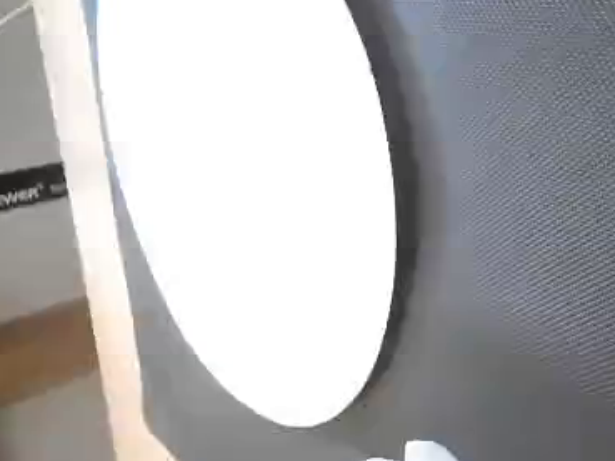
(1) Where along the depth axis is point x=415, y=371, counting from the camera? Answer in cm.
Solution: Around 19.2 centimeters
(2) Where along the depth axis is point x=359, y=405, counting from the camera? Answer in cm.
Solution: Around 21.6 centimeters
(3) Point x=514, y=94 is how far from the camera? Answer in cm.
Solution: Around 14.5 centimeters
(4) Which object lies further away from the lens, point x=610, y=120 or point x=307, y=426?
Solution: Point x=307, y=426
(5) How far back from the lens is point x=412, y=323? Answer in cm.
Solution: Around 18.8 centimeters
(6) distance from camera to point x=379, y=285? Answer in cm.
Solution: Around 18.5 centimeters
